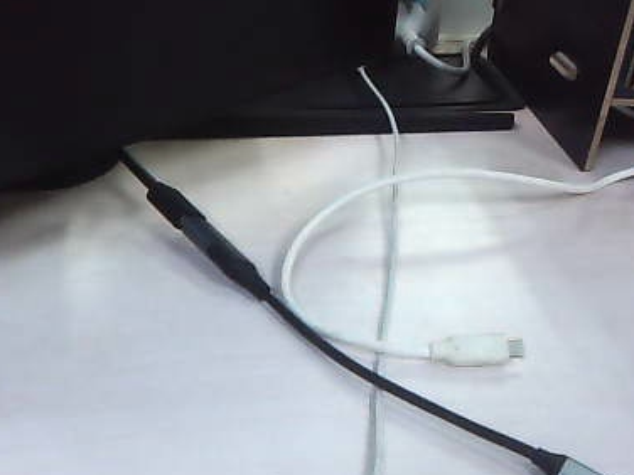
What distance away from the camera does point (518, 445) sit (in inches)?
10.78

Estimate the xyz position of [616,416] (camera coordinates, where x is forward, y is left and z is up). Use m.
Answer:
(0.299, -0.116, -0.070)

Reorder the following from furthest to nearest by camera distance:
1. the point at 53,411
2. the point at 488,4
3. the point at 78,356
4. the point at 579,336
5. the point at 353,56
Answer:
the point at 488,4
the point at 353,56
the point at 579,336
the point at 78,356
the point at 53,411

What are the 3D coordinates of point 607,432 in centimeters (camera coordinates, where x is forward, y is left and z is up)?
(29.1, -11.0, -7.4)

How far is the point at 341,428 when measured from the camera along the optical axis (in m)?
0.286

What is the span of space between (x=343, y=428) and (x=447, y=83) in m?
0.354

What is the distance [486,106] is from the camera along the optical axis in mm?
539

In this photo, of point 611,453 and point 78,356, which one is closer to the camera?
point 611,453

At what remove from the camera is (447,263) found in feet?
1.254

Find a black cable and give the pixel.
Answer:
(381, 386)

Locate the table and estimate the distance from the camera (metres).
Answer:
[80, 437], 0.277 metres

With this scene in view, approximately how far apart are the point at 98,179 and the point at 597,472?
0.306m

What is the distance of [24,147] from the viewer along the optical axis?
0.338m

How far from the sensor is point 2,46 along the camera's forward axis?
1.013 feet

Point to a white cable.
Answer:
(471, 351)

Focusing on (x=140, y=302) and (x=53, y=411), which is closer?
(x=53, y=411)

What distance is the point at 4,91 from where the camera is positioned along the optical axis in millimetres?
319

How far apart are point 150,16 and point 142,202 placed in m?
0.108

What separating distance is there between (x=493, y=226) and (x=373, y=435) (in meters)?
0.169

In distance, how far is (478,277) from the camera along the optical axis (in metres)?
0.373
